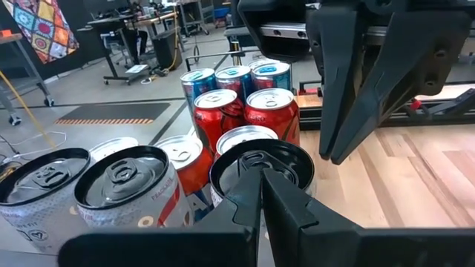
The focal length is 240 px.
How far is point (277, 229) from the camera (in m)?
0.078
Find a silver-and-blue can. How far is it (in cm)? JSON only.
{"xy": [233, 76], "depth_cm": 33.4}
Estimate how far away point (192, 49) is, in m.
4.959
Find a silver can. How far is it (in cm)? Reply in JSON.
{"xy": [113, 145], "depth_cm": 24.3}
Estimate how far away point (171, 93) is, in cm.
328.5
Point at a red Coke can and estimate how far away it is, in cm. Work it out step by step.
Pixel: (272, 113)
Edges: (245, 117), (299, 117)
Size in pixels = 299 - 245 = 54 px
Real size ≈ 6.1 cm
Depth = focal length × real size / size in pixels = 240 × 6.1 / 54 = 27.1 cm
